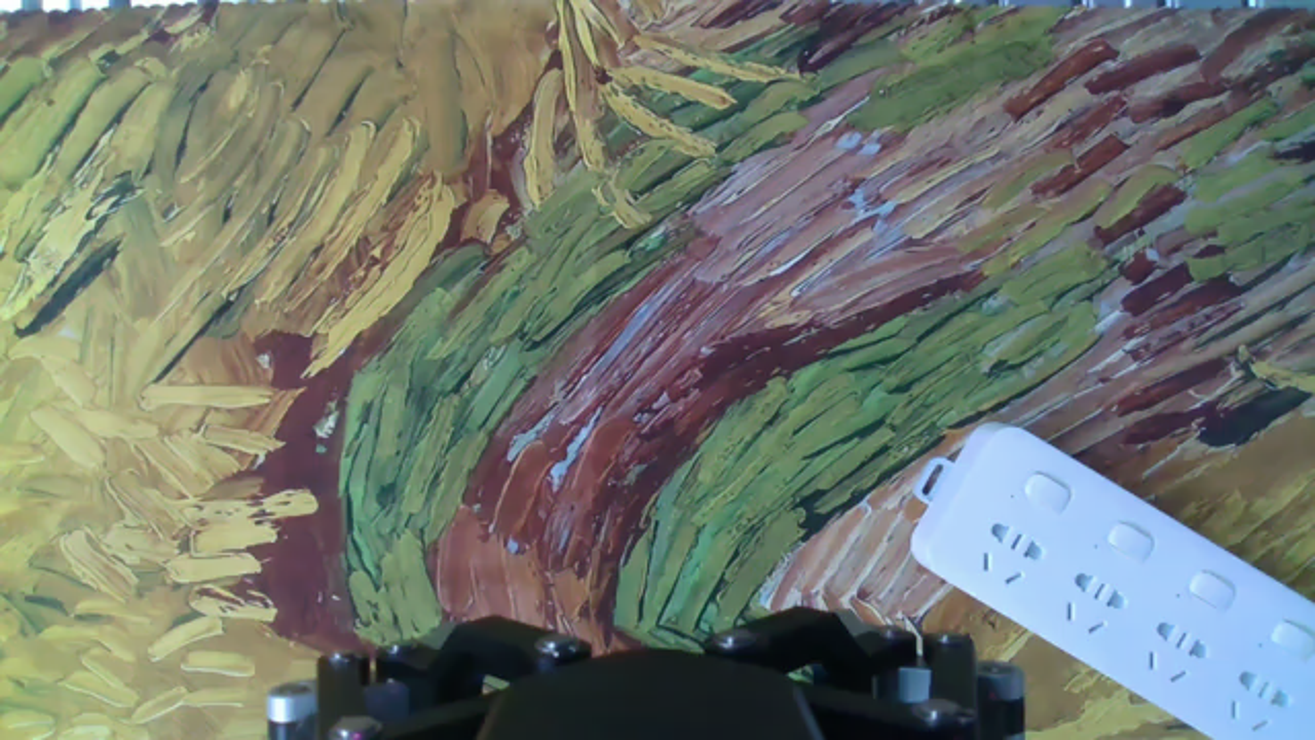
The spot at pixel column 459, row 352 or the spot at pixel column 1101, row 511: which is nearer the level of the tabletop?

the spot at pixel column 459, row 352

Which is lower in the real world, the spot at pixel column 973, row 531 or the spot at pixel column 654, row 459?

the spot at pixel column 654, row 459

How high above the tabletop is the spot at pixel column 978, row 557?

28 millimetres

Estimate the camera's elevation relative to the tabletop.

416 millimetres

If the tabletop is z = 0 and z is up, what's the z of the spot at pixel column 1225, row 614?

29 millimetres

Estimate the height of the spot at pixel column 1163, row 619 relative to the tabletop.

29 millimetres

